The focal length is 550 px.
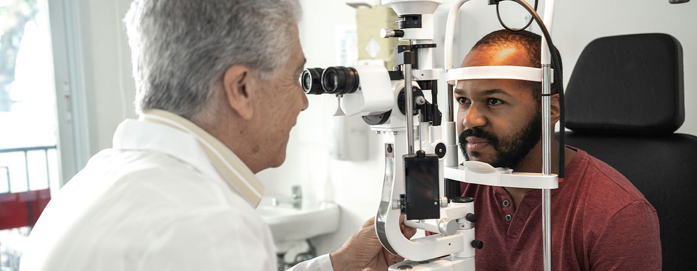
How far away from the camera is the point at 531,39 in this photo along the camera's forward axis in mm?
1290

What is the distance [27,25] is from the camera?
316 cm

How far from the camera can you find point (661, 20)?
1.63m

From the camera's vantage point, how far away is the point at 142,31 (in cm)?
83

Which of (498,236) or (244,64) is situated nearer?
(244,64)

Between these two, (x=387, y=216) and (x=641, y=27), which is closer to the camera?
(x=387, y=216)

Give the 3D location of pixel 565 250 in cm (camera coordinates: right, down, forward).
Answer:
(47, 25, 119)

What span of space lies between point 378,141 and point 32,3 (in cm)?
217

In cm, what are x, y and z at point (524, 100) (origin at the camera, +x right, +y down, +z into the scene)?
(41, -8, 127)

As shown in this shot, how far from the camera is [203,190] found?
2.25ft

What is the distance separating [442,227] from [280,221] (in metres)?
1.95

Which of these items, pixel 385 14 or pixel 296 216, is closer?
pixel 385 14

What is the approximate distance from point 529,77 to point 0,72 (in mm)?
3117

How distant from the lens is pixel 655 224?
1143 mm

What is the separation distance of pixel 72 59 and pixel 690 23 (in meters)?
3.18

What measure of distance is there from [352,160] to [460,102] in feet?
5.37

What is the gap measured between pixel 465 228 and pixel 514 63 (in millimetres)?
409

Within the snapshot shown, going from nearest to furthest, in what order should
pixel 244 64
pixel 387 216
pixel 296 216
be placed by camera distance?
pixel 244 64 → pixel 387 216 → pixel 296 216

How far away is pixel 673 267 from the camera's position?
130cm

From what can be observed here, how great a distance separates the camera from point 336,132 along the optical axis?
2.97m

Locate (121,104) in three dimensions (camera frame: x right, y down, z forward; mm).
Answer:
(-1422, -195, 3438)

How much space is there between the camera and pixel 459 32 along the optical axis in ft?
7.43

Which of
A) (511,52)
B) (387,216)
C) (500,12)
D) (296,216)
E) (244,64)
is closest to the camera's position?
(244,64)
